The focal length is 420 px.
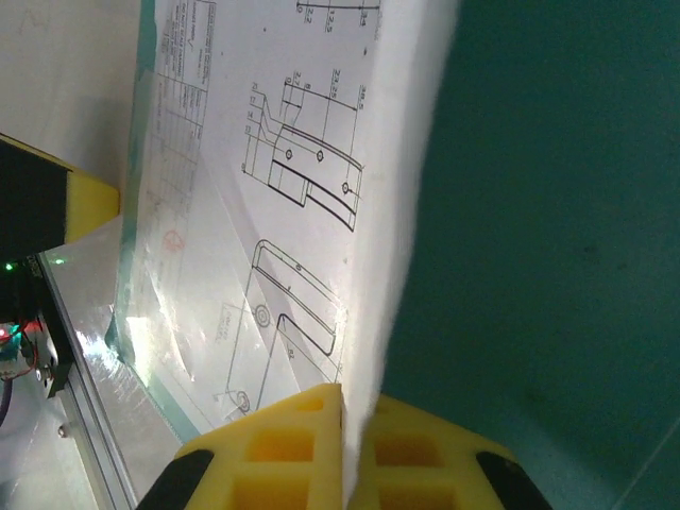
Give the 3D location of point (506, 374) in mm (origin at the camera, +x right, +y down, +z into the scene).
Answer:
(39, 28, 96)

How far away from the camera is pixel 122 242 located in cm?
23.1

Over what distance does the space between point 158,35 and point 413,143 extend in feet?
0.466

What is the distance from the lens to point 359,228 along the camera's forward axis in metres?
0.120

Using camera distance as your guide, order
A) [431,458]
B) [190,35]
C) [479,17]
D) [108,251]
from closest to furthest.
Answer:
[431,458] → [479,17] → [190,35] → [108,251]

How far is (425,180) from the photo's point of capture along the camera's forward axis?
105 millimetres

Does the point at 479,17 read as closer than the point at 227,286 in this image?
Yes

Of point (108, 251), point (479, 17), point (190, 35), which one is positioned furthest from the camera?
point (108, 251)

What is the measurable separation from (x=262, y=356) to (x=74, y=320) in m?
0.219

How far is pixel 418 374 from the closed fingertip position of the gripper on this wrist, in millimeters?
27

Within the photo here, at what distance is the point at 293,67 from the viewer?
130 mm

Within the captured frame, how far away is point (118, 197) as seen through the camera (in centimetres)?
22.3

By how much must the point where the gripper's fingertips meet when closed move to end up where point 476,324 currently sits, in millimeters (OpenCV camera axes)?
(32, -17, 6)

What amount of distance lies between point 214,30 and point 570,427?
0.553 feet

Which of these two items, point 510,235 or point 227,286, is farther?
point 227,286

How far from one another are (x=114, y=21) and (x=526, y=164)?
0.219 meters

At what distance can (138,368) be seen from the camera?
234 millimetres

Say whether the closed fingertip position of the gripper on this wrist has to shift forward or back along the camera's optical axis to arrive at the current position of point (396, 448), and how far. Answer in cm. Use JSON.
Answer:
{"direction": "back", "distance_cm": 2.3}

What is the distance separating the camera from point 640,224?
7.7 centimetres

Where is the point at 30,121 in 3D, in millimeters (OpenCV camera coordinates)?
(-240, -104, 322)

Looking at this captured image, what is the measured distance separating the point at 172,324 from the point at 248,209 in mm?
84

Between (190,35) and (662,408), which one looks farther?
(190,35)

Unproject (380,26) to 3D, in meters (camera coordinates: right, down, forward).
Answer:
(0.011, -0.060, 0.108)

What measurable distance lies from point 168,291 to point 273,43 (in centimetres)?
12.5

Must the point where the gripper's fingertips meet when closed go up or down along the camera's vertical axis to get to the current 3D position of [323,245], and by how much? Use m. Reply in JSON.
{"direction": "up", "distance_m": 0.036}

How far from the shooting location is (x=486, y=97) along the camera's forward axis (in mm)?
93

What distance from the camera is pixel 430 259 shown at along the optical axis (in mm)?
106
